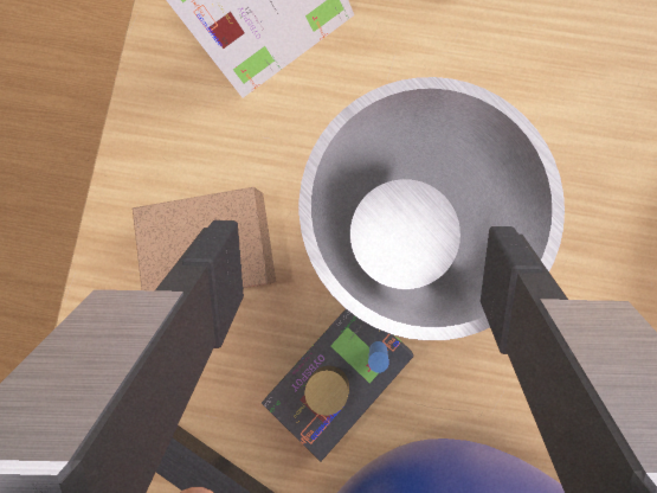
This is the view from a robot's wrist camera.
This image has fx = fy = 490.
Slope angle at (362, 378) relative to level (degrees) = 0
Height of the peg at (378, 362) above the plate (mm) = 32
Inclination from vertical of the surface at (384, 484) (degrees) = 4
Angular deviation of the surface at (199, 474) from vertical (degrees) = 90
